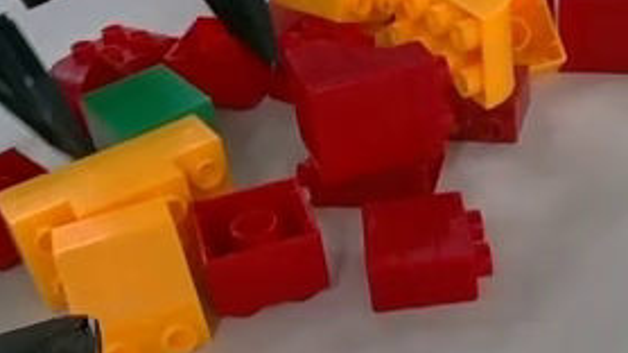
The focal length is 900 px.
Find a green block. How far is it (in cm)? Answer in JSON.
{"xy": [147, 100], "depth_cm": 27.7}
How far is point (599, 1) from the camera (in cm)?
30.2
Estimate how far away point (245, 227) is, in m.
0.240
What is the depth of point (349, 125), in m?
0.244
